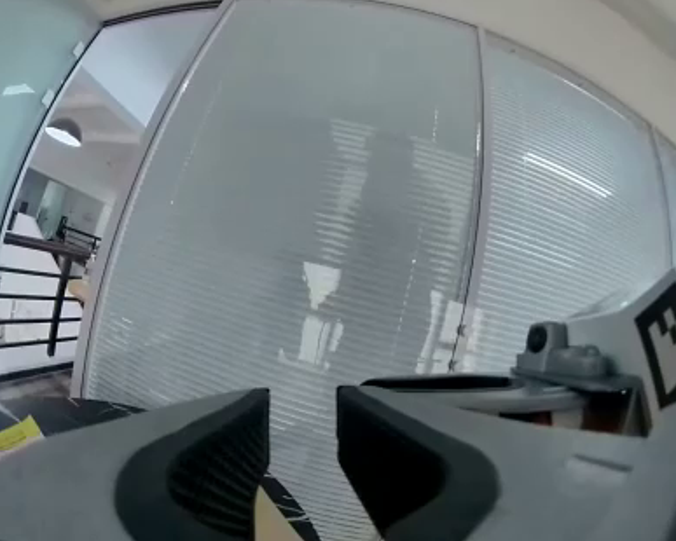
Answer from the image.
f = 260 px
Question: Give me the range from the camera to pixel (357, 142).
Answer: 75.7 cm.

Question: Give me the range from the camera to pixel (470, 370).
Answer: 68.1 cm.

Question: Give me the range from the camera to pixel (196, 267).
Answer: 69.8 cm.

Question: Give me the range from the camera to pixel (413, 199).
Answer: 74.5 cm.

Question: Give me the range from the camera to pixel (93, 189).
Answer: 259.2 cm.

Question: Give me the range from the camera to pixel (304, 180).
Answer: 73.8 cm.

